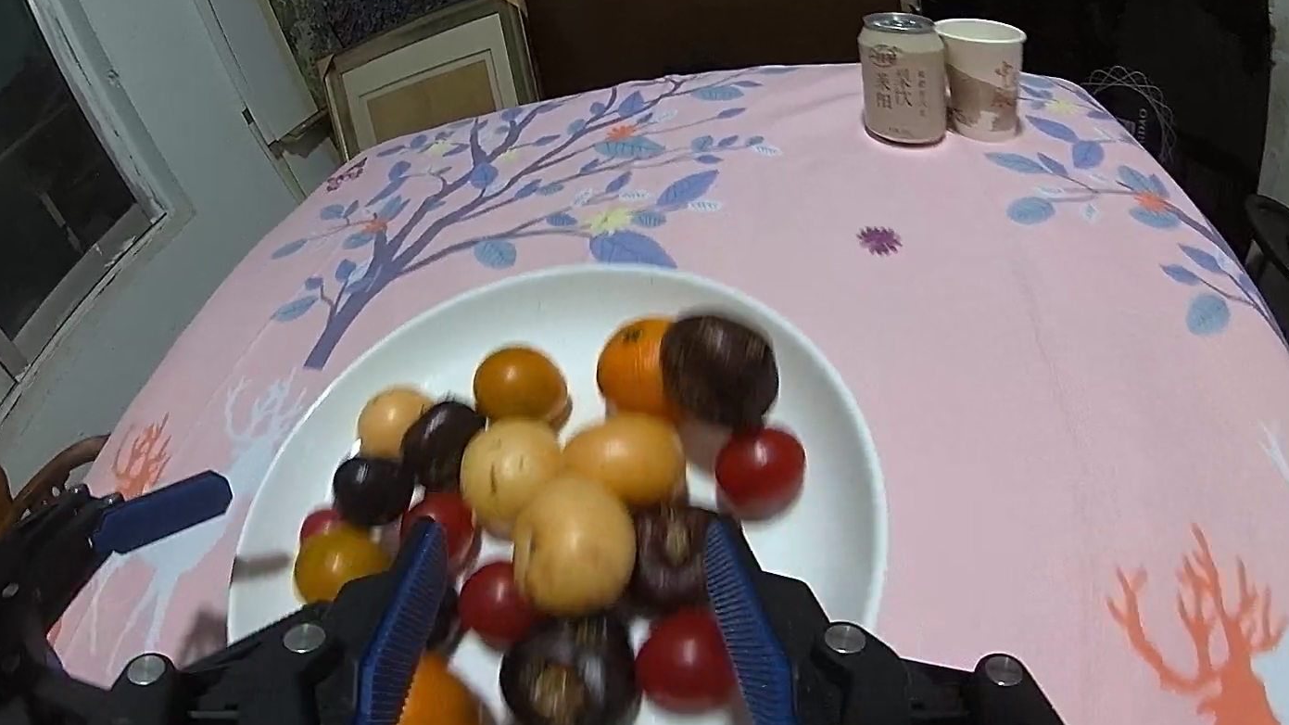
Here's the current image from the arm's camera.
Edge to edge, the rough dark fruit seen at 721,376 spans 4.1 cm.
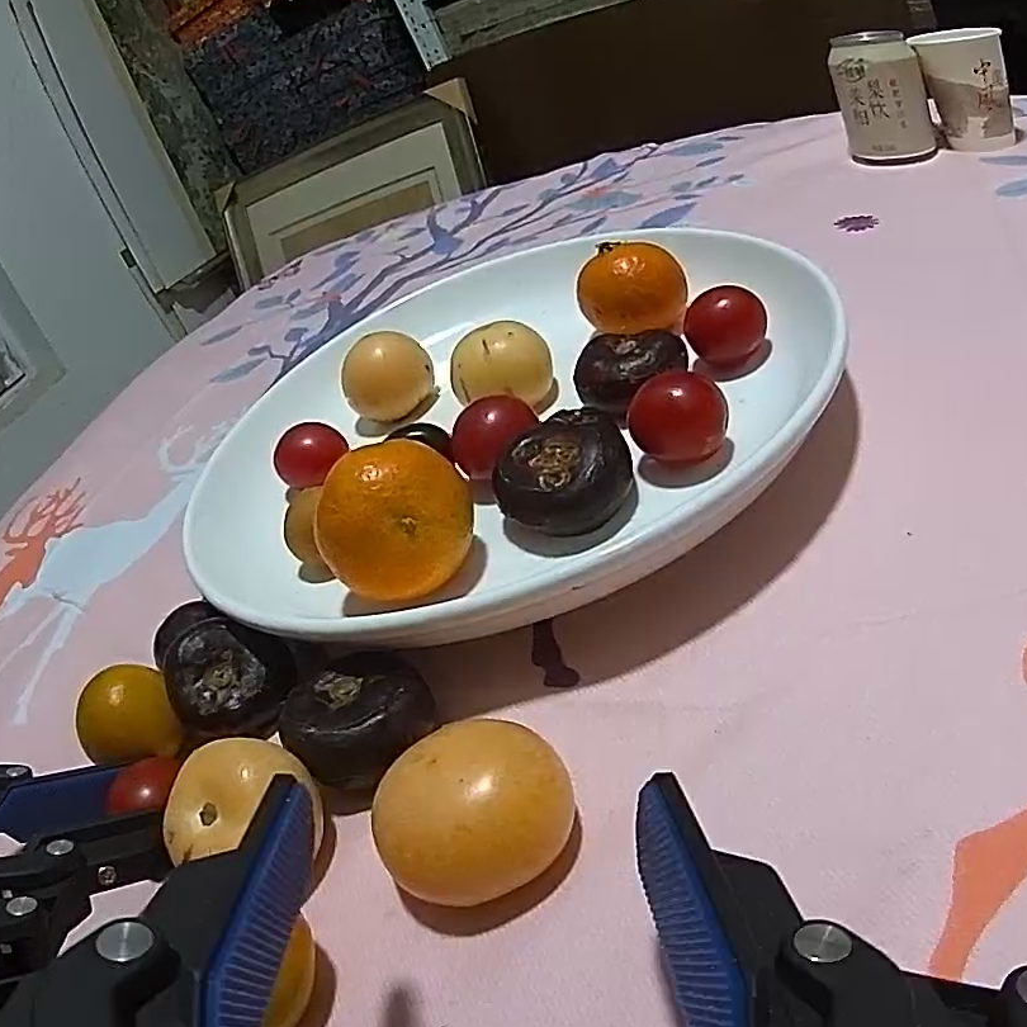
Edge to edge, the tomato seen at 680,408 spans 3.0 cm.
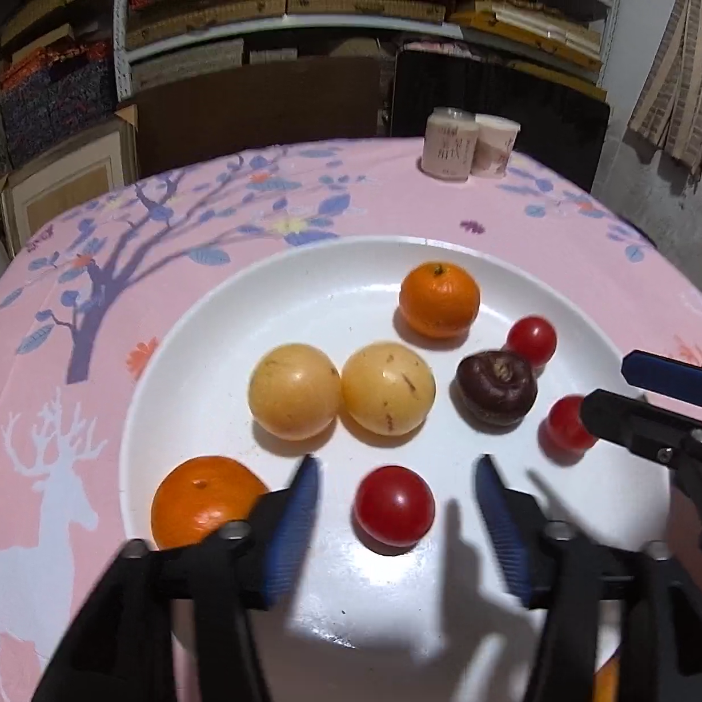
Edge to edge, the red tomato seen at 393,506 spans 2.9 cm.
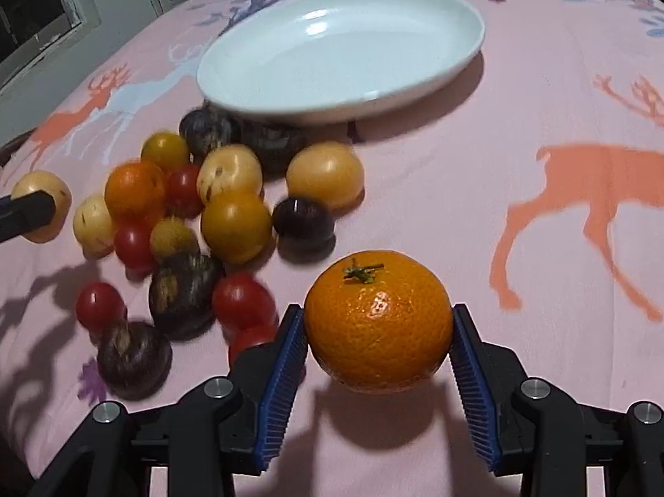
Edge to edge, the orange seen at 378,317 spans 4.2 cm.
